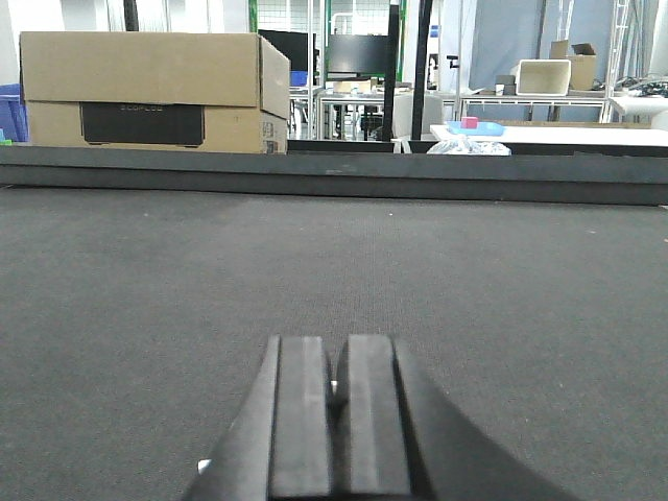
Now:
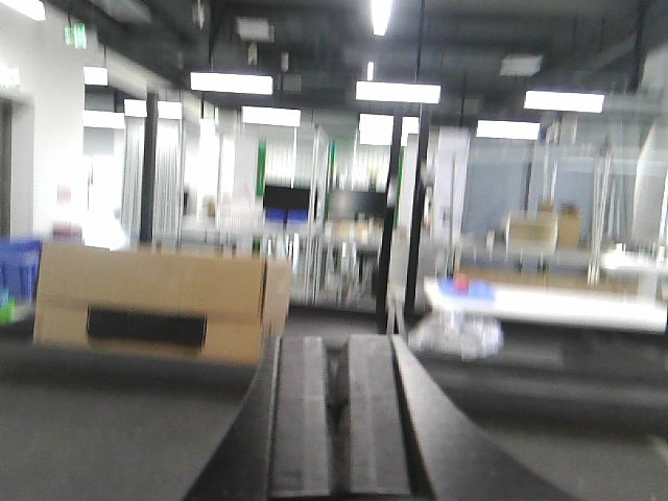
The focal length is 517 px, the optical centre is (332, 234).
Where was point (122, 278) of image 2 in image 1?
[109, 66]
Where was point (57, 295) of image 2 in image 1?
[44, 90]
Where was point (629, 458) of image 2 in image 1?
[639, 220]
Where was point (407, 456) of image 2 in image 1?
on the gripper
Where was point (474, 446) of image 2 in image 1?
on the gripper
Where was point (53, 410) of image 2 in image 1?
[59, 207]
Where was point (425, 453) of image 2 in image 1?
on the gripper
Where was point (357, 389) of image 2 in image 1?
moved
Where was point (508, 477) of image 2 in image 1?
on the gripper
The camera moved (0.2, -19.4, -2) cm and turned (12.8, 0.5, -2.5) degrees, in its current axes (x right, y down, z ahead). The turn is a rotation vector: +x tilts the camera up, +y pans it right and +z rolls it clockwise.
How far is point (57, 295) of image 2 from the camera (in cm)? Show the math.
Match in image 1: (44, 90)
Lens distortion: small
Corrected for the turn = (44, 90) rotated by (-12.8, -0.5, 2.5) degrees = (53, 197)
Parallax in y = 197 - 295 = -98 px
Pixels from centre = 197 - 234 = -37 px
Depth = (focal length × move down - pixels from centre × move ahead) / parallax = (517 × (-19.4) - (-37) × (-2)) / (-98) = (-10029.8 - 74) / (-98) = -10103.8 / (-98) = 103.1 cm
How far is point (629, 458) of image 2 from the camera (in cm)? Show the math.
Match in image 1: (639, 220)
Lens distortion: small
Corrected for the turn = (639, 220) rotated by (-12.8, -0.5, 2.5) degrees = (637, 350)
Parallax in y = 350 - 458 = -108 px
Pixels from centre = 350 - 234 = 116 px
Depth = (focal length × move down - pixels from centre × move ahead) / parallax = (517 × (-19.4) - 116 × (-2)) / (-108) = (-10029.8 - (-232)) / (-108) = -9797.8 / (-108) = 90.7 cm
